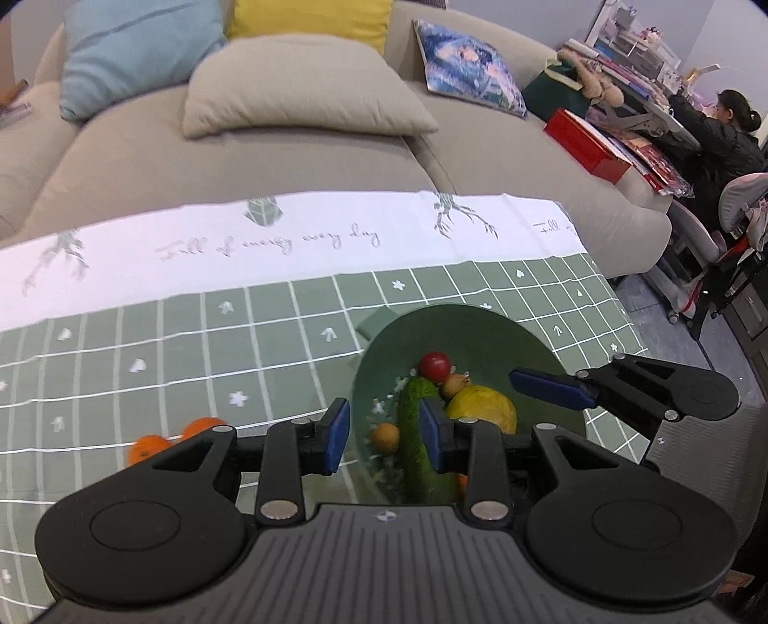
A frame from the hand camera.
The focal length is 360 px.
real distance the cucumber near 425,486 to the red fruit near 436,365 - 119 millimeters
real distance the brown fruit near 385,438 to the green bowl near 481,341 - 122 millimeters
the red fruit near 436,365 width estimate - 28 millimeters
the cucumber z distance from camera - 213 millimeters
